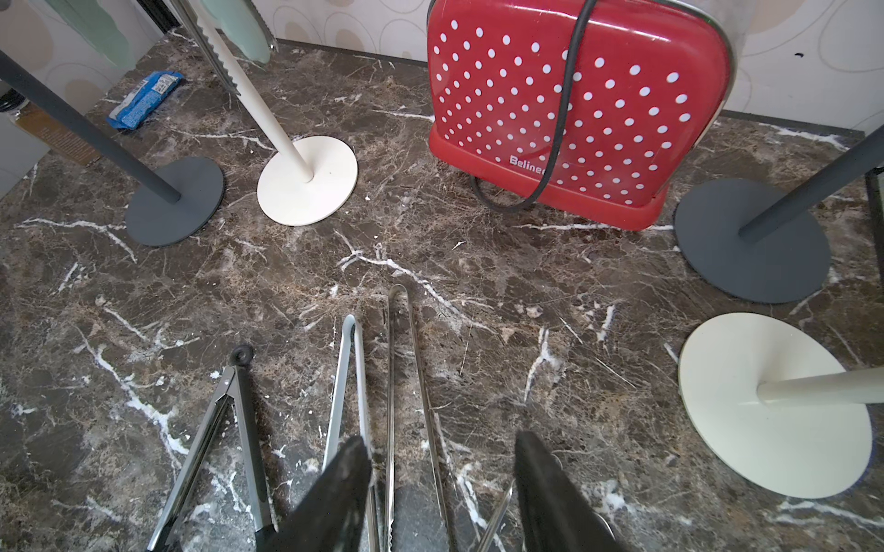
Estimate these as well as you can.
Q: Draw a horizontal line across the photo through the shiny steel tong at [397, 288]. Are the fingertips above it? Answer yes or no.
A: no
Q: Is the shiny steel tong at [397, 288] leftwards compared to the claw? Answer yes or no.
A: yes
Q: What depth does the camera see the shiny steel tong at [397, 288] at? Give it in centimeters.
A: 34.7
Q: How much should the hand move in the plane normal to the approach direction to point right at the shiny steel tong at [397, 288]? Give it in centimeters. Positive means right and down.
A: -5.1, 8.1
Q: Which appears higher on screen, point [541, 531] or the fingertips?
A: the fingertips
